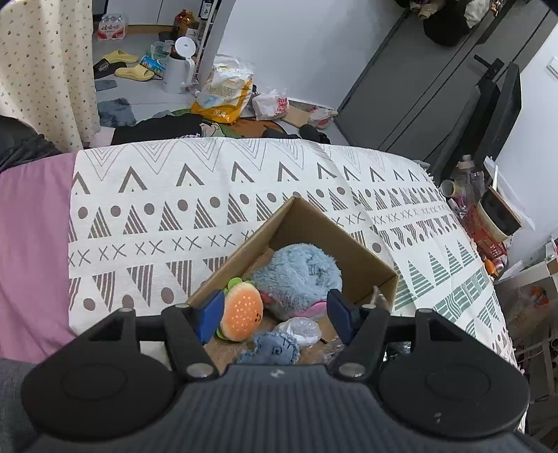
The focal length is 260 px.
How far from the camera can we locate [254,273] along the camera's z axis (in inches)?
10.62

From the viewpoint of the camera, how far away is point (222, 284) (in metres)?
0.220

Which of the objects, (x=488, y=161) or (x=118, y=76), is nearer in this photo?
(x=488, y=161)

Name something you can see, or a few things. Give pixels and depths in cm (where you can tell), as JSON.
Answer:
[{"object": "cardboard box", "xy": [314, 223], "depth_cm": 28.8}, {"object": "white kettle", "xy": [180, 68], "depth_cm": 103.4}, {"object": "patterned bedspread", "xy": [167, 195], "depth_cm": 32.5}, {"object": "burger plush", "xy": [242, 310], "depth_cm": 23.3}, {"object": "small blue plush", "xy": [270, 350]}, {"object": "big blue plush", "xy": [296, 275], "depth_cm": 25.2}]

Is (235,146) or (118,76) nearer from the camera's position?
(235,146)

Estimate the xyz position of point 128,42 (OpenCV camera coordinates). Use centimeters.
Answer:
(-111.9, -144.2, 132.2)

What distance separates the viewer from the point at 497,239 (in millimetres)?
541

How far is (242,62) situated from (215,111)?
0.895 ft

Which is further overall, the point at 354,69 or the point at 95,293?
the point at 354,69

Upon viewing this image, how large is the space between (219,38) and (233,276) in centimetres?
121.2

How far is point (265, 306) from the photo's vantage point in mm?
265

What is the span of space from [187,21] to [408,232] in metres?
1.968

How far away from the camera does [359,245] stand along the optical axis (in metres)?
0.275

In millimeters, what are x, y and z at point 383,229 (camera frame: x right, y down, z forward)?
(200, -6, 459)

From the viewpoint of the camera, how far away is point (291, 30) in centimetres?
99.2

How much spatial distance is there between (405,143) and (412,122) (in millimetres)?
127

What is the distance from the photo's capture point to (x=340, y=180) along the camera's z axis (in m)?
0.466

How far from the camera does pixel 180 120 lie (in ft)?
2.902
